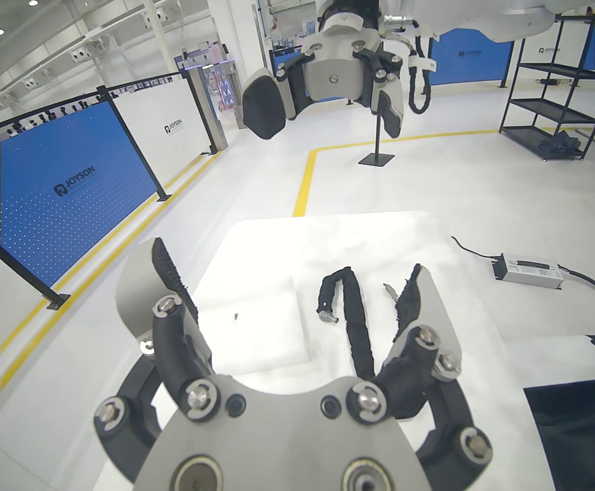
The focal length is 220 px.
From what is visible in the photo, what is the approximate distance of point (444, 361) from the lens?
0.073 m

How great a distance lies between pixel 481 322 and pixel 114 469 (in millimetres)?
613

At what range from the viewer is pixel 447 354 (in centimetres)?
7.4

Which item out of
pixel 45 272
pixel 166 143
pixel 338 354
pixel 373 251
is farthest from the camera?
pixel 166 143

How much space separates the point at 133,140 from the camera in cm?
227.1

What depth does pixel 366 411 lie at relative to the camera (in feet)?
0.177

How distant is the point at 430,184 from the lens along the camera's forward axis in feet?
5.995

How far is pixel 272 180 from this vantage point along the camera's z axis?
2502 millimetres

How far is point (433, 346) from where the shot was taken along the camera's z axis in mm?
74

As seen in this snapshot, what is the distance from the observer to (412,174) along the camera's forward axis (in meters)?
2.005

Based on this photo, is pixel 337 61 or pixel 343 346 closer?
pixel 337 61

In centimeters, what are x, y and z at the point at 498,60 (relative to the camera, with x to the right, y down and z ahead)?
(372.7, -329.2, 341.8)

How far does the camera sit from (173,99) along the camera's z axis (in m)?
2.809

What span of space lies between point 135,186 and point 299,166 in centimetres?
181.2

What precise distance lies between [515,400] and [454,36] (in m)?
5.514

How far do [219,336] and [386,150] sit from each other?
2.745m

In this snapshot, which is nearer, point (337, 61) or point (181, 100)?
point (337, 61)

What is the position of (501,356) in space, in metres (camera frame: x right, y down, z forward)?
(0.331, 0.163, 0.315)

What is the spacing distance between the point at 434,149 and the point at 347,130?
4.273 ft

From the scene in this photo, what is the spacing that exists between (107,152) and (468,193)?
315.4 cm

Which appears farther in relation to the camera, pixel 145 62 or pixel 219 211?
pixel 145 62

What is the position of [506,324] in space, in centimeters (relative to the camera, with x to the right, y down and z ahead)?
(96.5, 32.6, 90.6)

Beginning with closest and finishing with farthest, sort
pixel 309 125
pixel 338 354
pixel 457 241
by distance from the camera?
pixel 338 354, pixel 457 241, pixel 309 125
